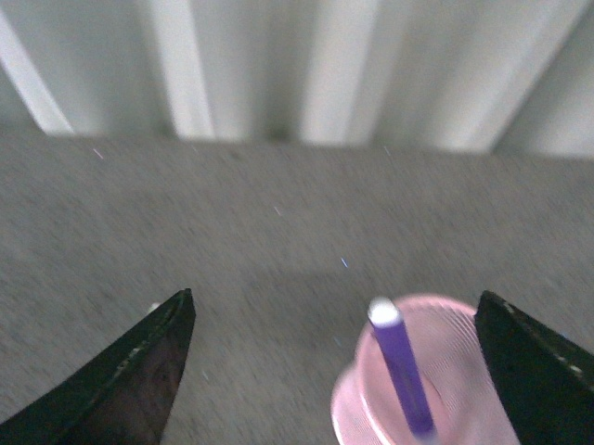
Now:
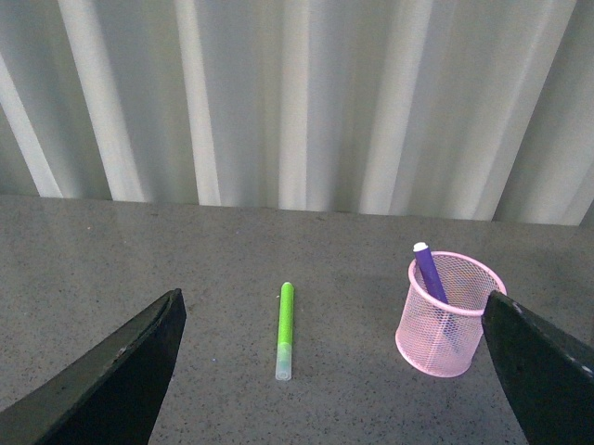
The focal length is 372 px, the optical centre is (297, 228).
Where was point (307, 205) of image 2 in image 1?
[216, 128]
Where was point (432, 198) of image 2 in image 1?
[409, 115]
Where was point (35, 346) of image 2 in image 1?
out of view
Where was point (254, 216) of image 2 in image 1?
[130, 154]
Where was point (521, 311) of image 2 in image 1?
on the gripper
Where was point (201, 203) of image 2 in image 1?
[44, 129]
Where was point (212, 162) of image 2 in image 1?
[27, 63]
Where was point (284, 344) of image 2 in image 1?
out of view
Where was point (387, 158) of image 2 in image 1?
[341, 56]
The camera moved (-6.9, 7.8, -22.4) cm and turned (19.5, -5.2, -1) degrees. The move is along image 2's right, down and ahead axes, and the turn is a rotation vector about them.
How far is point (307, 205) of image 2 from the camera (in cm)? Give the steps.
In image 1: (216, 128)
Lens distortion: small
With the camera's turn undone = (216, 128) rotated by (-19.5, 5.2, 1) degrees = (254, 257)
Disparity in x = 254 - 307 = -53 px
Pixels from centre = 254 - 297 = -43 px
Depth = (focal length · move right - pixels from centre · move ahead) / disparity = (372 · (-6.9) - (-43) · (-22.4)) / (-53) = (-2566.8 - 963.2) / (-53) = -3530 / (-53) = 66.6 cm
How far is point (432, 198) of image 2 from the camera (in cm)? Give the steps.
In image 1: (409, 115)
Lens distortion: small
With the camera's turn undone = (409, 115) rotated by (-19.5, 5.2, 1) degrees = (442, 246)
Disparity in y = 246 - 198 = 48 px
Pixels from centre = 246 - 228 = 18 px
Depth = (focal length · move down - pixels from centre · move ahead) / disparity = (372 · 7.8 - 18 · (-22.4)) / 48 = (2901.6 - (-403.2)) / 48 = 3304.8 / 48 = 68.9 cm
